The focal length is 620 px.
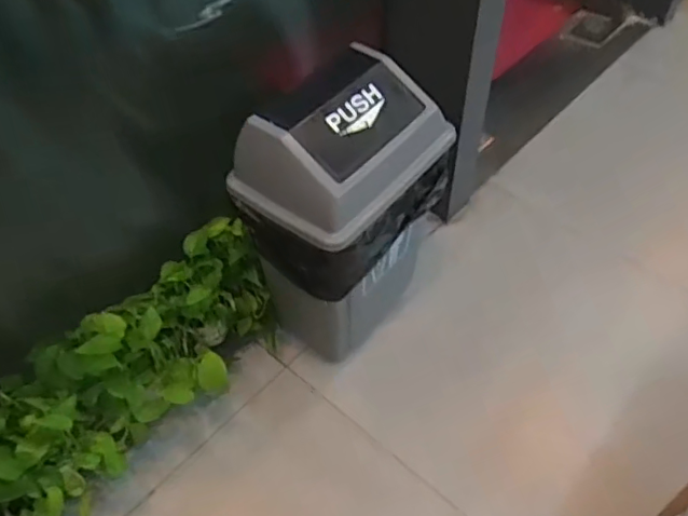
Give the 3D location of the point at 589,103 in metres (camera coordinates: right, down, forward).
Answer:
(0.782, -0.493, 1.988)

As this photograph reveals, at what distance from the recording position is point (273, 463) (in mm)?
1259

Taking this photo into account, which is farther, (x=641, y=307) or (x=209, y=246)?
(x=641, y=307)

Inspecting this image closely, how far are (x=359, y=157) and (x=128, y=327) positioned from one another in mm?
531

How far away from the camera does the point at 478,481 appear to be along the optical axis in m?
1.357

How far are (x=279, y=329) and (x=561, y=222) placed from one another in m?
1.010

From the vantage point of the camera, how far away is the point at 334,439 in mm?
1300

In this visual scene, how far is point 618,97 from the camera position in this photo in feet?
6.432

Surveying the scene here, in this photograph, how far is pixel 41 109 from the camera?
2.132 m

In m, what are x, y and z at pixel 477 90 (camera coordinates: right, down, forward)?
(0.299, -0.377, 1.402)

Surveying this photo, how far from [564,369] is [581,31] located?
52.25 inches

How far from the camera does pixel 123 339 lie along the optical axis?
1.139 metres

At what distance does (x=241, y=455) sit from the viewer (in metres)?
1.274

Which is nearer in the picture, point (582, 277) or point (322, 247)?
point (322, 247)

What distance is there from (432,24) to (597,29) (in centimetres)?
142.9

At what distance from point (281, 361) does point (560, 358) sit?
104.4cm

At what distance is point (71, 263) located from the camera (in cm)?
127.4

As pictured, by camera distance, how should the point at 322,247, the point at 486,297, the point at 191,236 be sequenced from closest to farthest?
the point at 322,247
the point at 191,236
the point at 486,297

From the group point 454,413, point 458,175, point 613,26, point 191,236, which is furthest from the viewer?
point 613,26

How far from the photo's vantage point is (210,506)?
1172 millimetres

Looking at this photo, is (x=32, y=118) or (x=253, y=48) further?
(x=32, y=118)

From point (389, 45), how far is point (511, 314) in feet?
3.462

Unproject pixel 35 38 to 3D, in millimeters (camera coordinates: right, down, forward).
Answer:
(-1013, -719, 2045)
